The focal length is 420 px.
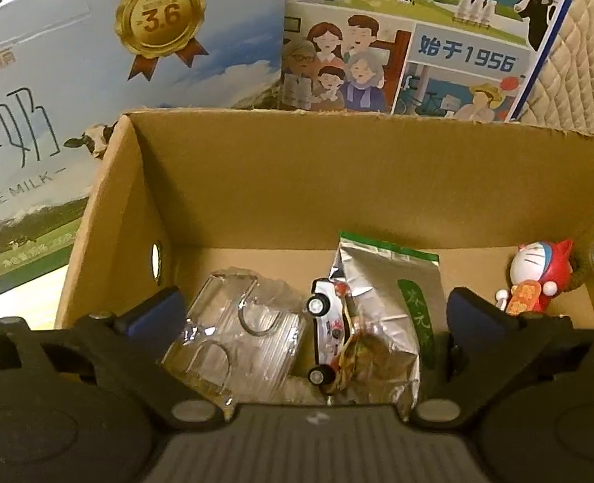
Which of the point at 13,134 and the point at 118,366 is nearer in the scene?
the point at 118,366

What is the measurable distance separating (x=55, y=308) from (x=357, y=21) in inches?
11.48

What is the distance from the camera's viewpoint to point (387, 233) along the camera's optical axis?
275 mm

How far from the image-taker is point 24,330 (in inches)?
3.26

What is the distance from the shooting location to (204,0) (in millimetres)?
174

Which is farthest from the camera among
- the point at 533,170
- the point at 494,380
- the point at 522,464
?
the point at 533,170

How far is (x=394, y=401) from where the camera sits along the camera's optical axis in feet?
0.670

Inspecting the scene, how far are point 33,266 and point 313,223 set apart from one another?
0.662 feet

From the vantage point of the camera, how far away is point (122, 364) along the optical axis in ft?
0.252

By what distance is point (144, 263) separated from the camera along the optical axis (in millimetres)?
215

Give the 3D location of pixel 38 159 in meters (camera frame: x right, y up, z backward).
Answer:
(-0.142, 0.041, -0.193)

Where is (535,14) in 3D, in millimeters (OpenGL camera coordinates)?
(161, 149, -217)

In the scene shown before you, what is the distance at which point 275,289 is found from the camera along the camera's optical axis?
210mm

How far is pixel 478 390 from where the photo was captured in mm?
67

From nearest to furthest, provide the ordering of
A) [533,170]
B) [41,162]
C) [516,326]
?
[516,326], [41,162], [533,170]

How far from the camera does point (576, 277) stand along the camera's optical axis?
277mm

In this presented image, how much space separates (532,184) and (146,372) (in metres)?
0.241

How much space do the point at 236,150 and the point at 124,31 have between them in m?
0.082

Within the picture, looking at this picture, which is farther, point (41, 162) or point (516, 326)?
point (41, 162)

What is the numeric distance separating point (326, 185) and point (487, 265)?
5.89 inches

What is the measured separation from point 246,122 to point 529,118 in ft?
1.387

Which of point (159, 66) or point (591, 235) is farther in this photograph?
point (591, 235)

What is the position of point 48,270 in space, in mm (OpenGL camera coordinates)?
(-183, -26, -269)
